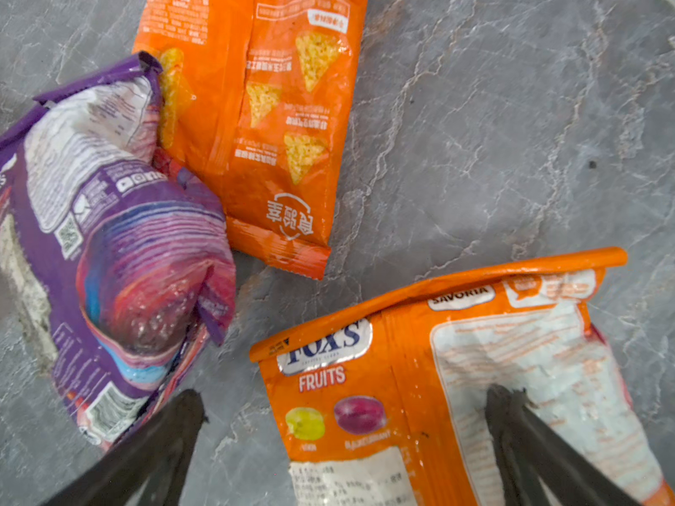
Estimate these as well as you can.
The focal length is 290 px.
[request] Would lifting the purple packet near (109, 238) straight up in the picture leave it on the left side of the image?
[reply] yes
[request] In image coordinates where x increases rightward, what sign, negative or positive, does the horizontal displacement from the orange multicoloured packet near (379, 376) to the purple packet near (109, 238) have?
[reply] negative
